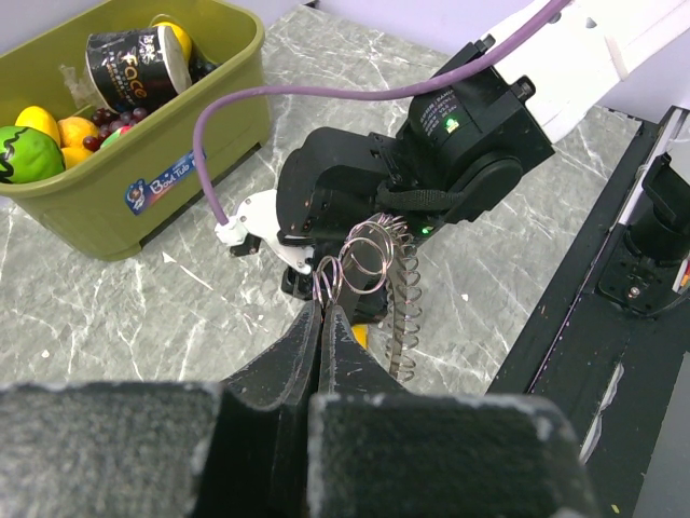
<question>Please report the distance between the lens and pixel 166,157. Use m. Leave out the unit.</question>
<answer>0.505</answer>
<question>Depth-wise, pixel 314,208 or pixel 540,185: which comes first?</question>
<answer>pixel 314,208</answer>
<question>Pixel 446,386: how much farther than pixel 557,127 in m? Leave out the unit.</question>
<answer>0.207</answer>
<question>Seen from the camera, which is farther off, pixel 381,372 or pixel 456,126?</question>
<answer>pixel 456,126</answer>
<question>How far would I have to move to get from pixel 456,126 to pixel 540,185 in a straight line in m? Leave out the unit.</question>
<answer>0.409</answer>
